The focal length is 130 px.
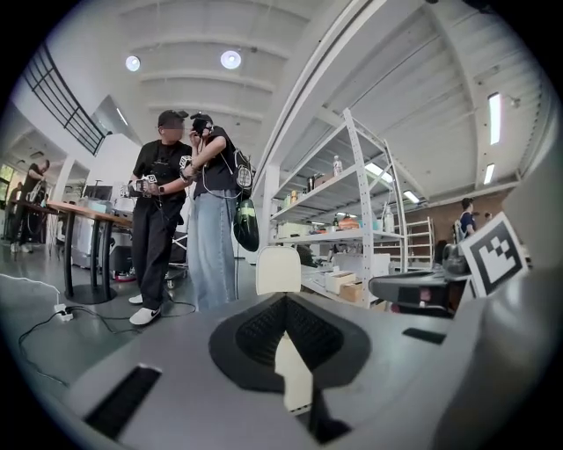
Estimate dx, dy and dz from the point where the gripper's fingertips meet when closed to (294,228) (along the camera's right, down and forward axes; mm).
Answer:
(133, -18, 1506)

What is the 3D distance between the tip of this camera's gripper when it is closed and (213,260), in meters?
0.70

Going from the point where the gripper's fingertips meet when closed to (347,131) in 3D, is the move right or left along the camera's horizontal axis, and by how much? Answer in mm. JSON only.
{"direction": "right", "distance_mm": 517}

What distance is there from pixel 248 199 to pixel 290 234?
764mm

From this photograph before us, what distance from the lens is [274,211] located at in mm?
2434

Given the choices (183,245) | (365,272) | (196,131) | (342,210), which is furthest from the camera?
(183,245)

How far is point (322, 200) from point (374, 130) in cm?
173.8

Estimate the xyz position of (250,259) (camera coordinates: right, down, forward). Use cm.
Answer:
(-121.8, 129.9, 481.5)

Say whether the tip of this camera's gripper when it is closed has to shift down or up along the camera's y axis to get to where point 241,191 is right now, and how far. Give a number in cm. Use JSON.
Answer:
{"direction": "up", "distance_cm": 28.3}

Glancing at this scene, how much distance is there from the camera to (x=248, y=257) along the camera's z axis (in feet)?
15.82

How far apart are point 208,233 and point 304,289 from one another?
1.37 meters

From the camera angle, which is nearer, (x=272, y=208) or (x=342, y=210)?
(x=342, y=210)

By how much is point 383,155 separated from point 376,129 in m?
1.21

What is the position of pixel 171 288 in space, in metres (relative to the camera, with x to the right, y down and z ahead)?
(-1.370, 0.782, 1.253)

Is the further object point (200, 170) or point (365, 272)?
point (200, 170)

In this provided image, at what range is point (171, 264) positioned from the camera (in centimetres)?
172.3

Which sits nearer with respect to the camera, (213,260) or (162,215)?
(213,260)

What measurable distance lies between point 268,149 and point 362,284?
107.42 inches

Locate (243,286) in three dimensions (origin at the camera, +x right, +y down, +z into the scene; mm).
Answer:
(-584, 917, 1819)

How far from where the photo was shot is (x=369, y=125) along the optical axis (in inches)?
62.81

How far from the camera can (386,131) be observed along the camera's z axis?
5.313ft

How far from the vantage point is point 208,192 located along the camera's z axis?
2.409ft

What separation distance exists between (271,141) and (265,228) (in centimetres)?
165.2

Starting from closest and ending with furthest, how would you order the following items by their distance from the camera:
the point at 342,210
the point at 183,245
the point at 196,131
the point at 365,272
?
the point at 365,272 < the point at 196,131 < the point at 342,210 < the point at 183,245

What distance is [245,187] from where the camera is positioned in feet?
2.87

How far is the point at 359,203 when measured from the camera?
4.338 ft

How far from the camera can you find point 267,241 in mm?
2305
